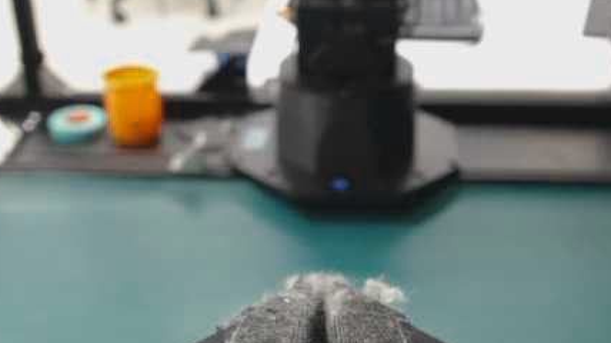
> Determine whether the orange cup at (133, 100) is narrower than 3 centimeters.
No.
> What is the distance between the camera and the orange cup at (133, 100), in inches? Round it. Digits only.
33
